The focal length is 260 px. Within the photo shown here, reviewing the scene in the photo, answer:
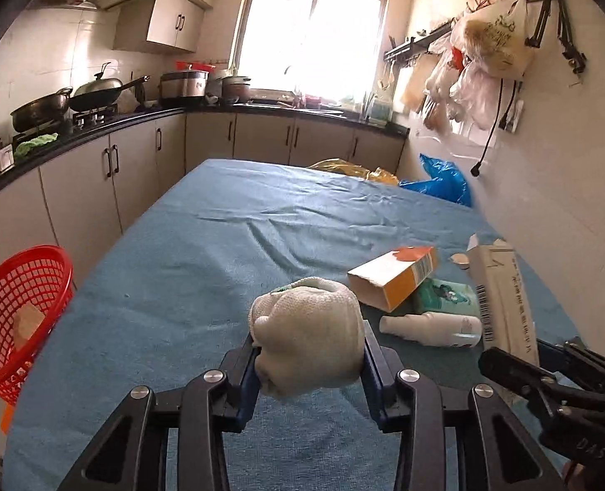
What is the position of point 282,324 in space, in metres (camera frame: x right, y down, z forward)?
(-0.007, 0.026, 0.081)

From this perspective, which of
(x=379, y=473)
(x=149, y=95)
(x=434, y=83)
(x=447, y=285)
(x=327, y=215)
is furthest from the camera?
(x=149, y=95)

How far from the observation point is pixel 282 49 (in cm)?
165.2

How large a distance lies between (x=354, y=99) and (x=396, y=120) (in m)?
0.424

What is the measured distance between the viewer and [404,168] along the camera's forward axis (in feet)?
4.758

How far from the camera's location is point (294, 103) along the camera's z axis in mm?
1737

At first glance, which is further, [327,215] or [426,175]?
[426,175]

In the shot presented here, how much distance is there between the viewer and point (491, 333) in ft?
0.375

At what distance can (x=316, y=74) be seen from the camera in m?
1.747

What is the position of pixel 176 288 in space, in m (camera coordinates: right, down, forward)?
(-0.110, 0.037, 0.201)

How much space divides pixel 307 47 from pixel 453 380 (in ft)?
7.483

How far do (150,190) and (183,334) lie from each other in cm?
135.0

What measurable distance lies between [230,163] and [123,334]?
44.1 centimetres

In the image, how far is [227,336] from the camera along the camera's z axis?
173 mm

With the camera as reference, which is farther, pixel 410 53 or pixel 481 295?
pixel 410 53

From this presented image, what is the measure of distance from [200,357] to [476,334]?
22.7 centimetres

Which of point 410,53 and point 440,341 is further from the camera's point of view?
point 410,53

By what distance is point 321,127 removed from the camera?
4.768ft

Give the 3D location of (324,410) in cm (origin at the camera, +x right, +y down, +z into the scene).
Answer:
(1.3, 10.4, 13.6)

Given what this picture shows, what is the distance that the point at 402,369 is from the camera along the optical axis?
0.078 m

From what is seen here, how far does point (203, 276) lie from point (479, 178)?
3.018 ft

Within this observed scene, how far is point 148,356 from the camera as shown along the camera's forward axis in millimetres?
141

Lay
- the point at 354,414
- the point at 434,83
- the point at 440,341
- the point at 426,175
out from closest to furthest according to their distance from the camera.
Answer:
the point at 354,414 < the point at 440,341 < the point at 434,83 < the point at 426,175
